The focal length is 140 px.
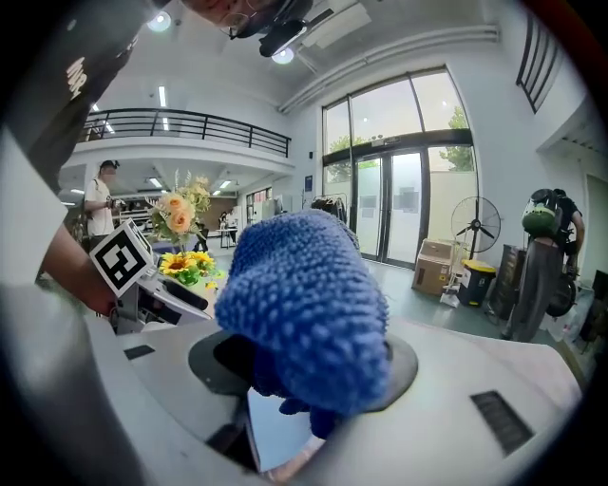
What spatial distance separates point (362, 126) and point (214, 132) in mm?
3820

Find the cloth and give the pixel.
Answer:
(304, 305)

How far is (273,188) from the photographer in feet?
17.40

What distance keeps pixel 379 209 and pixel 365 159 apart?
1.22m

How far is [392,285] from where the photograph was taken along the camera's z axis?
7.317ft

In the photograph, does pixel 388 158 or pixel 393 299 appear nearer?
pixel 393 299

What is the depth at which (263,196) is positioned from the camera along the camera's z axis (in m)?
6.03

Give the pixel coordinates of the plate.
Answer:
(275, 432)

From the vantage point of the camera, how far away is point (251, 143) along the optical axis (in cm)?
358.1

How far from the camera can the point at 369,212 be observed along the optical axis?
10.020ft

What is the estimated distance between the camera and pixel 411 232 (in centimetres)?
240.7

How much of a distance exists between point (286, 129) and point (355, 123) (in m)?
2.48

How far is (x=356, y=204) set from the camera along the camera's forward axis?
326.4 cm

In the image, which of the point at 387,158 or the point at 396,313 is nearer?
the point at 396,313

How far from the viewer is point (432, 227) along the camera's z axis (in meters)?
2.10

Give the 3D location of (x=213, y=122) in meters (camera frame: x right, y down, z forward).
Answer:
(-2.378, -3.093, 2.794)

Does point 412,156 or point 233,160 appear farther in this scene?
point 233,160

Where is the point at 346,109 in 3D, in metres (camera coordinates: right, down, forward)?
(1.207, -3.662, 3.127)

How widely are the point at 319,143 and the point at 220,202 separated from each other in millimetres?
5095
